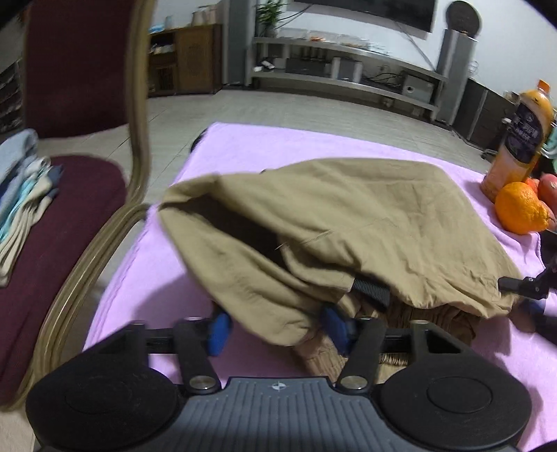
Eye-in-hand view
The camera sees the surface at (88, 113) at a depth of 10.7 inches.
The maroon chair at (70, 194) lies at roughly 9.6 inches from the camera.
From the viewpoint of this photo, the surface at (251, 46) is 63.0 inches away.
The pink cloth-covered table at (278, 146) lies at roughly 16.9 inches from the camera.
